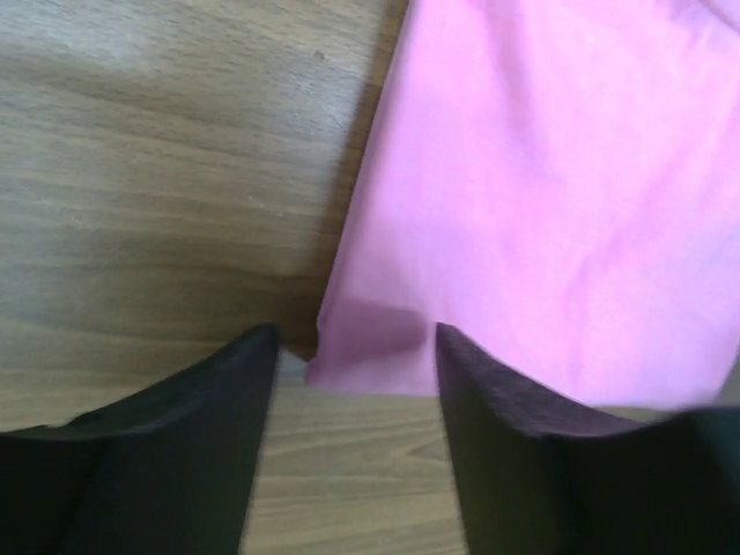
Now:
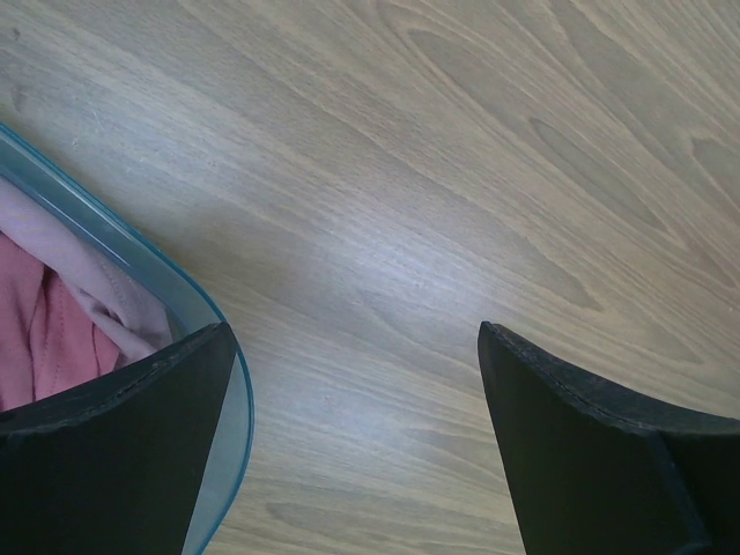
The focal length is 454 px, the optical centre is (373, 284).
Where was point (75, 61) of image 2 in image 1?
out of view
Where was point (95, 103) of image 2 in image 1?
out of view
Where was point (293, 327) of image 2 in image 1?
out of view
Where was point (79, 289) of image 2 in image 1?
out of view
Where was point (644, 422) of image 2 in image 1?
on the gripper
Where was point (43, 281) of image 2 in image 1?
out of view
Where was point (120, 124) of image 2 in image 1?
out of view
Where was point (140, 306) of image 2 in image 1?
out of view
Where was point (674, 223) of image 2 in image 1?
out of view
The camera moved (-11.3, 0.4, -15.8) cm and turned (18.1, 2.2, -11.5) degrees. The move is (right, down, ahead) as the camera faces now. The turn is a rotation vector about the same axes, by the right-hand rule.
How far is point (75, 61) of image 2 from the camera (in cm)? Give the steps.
Same point in image 1: out of view, so can't triangulate
Depth by eye: about 19.8 cm
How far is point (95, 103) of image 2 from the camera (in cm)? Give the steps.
Same point in image 1: out of view, so can't triangulate
Depth by eye: about 20.3 cm
